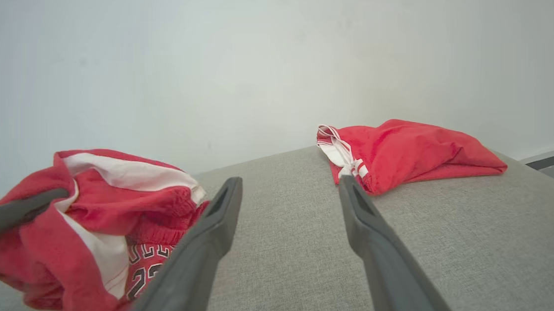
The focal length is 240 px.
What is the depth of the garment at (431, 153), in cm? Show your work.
True size ~ 19.6 cm
Opposite edges: (330, 161), (487, 149)
Size in pixels = sqrt((487 - 330)**2 + (161 - 149)**2) = 157 px
Depth = focal length * true size / size in pixels = 240 * 19.6 / 157 = 30.0 cm
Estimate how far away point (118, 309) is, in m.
0.18
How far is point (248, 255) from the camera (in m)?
0.24
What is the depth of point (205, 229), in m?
0.08
